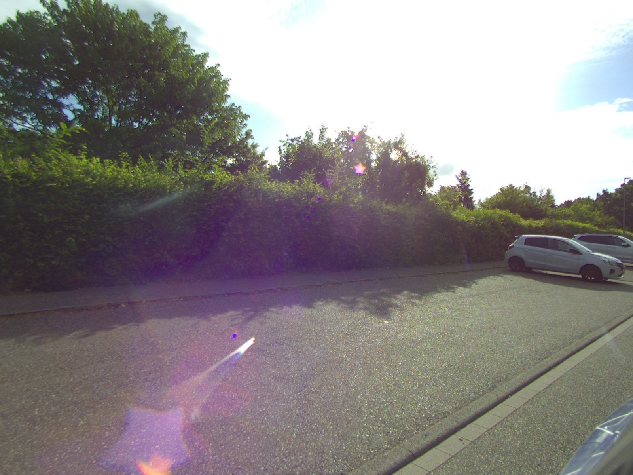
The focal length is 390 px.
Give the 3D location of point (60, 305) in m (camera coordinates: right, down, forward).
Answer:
(-3.91, 1.01, 5.79)

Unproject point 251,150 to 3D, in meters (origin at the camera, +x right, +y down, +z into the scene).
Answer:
(-3.03, -3.86, 17.88)

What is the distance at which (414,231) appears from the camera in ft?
49.2

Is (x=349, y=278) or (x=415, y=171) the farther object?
(x=415, y=171)

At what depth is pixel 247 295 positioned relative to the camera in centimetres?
781

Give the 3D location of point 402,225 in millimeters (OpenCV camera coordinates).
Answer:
(3133, -431, 14545)

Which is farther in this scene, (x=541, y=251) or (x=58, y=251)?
(x=541, y=251)

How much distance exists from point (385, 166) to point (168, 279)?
14.2 metres

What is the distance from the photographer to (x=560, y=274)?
50.1ft

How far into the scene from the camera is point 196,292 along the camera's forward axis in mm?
7458

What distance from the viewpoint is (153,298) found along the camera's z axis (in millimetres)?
6708

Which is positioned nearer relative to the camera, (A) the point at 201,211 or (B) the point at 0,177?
(B) the point at 0,177

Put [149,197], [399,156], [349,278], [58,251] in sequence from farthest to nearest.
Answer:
[399,156], [349,278], [149,197], [58,251]

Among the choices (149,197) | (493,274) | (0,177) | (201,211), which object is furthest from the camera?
(493,274)

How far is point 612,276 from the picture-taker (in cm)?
1442

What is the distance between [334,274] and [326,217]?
1664mm

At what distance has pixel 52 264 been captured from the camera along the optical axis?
690 centimetres

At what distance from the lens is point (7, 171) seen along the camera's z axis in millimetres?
6466

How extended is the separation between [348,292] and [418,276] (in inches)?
159

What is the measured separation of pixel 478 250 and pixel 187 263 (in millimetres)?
14146

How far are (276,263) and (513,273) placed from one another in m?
9.42

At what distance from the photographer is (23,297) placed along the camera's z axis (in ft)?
20.1

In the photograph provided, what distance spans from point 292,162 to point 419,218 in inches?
249
